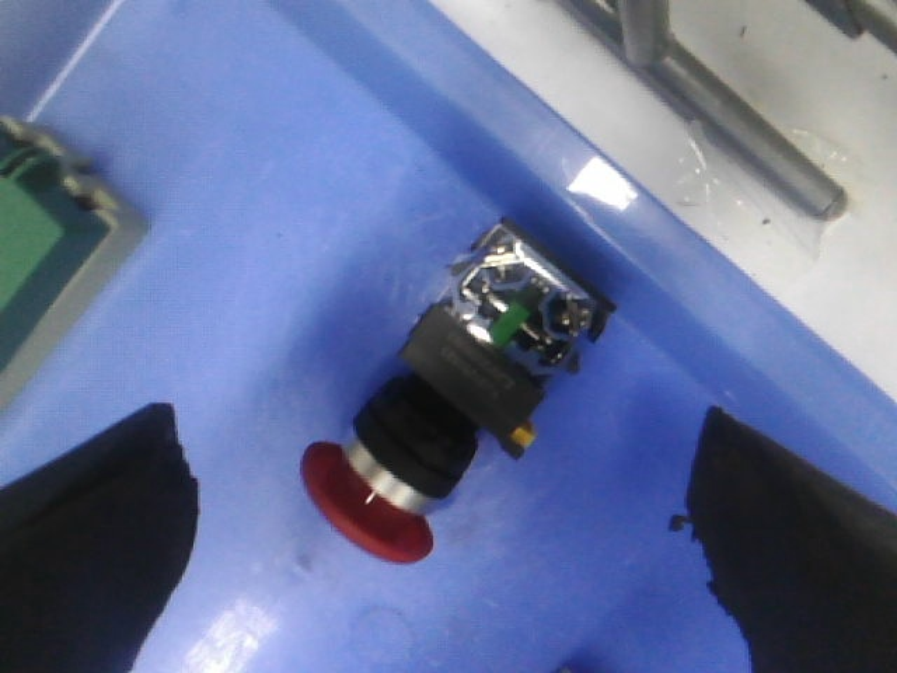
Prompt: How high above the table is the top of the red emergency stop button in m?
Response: Approximately 0.040 m

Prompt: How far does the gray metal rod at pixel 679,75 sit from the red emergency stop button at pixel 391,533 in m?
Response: Approximately 0.125 m

